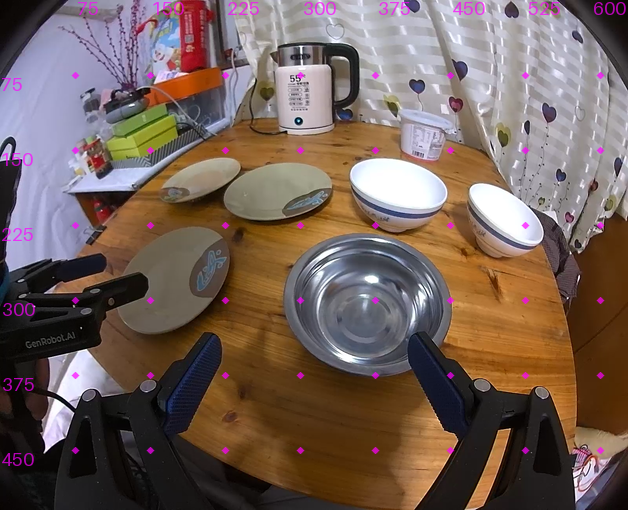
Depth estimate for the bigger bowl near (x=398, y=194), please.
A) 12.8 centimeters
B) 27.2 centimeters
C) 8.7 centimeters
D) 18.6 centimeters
B
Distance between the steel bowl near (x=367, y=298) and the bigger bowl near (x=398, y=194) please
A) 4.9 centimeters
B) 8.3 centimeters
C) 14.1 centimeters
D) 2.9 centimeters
C
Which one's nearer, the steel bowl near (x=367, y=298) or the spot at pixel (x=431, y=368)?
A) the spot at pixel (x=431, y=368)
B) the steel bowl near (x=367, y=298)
A
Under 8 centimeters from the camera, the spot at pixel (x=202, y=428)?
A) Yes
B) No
B
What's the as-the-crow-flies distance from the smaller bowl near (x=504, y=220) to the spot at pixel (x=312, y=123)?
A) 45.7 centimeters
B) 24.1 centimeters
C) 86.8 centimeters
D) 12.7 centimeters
A
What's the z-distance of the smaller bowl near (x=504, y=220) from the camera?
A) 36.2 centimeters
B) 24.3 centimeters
B
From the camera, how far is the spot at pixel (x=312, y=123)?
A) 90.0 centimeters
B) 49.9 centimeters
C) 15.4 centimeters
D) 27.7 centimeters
B
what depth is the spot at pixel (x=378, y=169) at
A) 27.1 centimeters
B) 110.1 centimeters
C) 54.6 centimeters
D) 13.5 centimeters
A
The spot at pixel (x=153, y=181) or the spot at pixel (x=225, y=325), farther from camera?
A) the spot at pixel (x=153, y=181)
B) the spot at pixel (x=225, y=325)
A
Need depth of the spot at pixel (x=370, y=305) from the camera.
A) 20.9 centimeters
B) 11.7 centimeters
A
